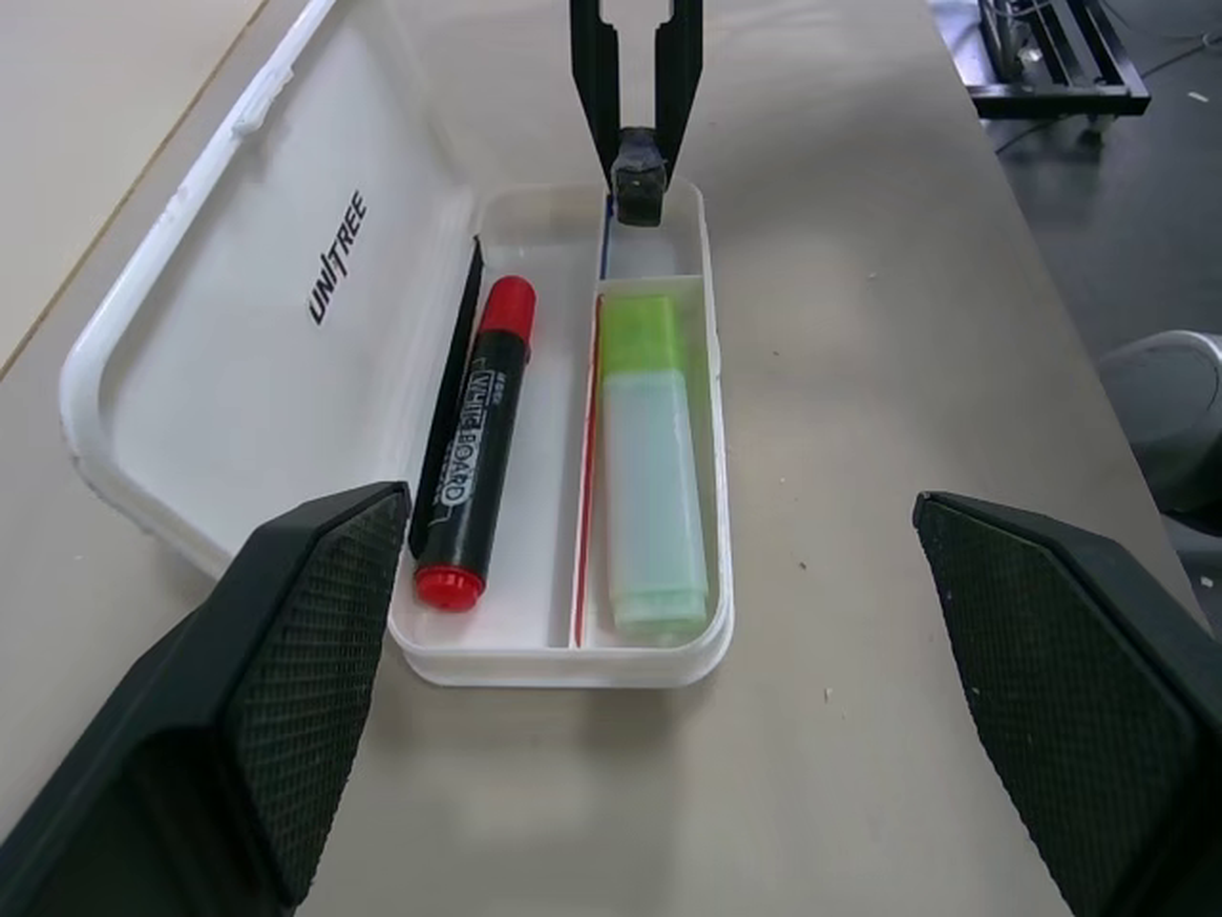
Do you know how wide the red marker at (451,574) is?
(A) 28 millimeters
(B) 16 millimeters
(B)

